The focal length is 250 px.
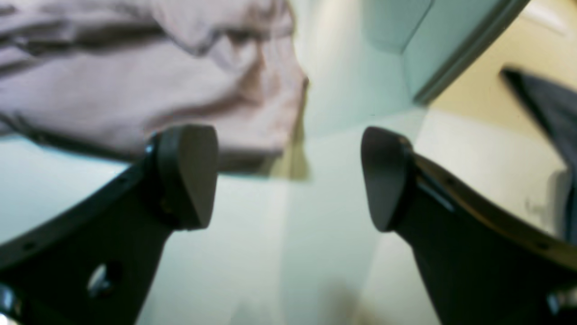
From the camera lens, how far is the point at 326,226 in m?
0.230

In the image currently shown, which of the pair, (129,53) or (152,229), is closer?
(152,229)

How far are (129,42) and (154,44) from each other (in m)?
0.027

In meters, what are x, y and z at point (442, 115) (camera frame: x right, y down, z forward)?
(0.201, -0.062, 0.322)

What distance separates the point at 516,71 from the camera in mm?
396

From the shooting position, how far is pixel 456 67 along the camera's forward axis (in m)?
0.269

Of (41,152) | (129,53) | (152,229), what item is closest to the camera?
(152,229)

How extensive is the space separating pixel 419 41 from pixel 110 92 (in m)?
0.380

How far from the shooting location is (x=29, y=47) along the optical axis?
26.1cm

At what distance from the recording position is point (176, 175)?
7.2 cm

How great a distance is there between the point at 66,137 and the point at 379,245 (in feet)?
1.009

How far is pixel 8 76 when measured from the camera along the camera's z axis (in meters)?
0.250

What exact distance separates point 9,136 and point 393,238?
374 mm

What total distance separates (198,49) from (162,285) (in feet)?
0.851

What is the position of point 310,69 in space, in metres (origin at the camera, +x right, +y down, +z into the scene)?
(0.028, -0.122, 0.322)

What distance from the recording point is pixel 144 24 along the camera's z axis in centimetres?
29.4

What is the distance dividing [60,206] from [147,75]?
0.517ft

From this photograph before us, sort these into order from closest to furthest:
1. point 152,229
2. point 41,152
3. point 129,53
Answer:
point 152,229 → point 41,152 → point 129,53

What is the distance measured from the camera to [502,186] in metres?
0.284

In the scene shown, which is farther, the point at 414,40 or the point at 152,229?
the point at 414,40

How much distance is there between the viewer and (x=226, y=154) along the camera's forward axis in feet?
0.781

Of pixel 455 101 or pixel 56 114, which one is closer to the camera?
pixel 56 114

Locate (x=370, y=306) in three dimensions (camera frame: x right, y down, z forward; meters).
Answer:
(0.068, 0.119, 0.205)
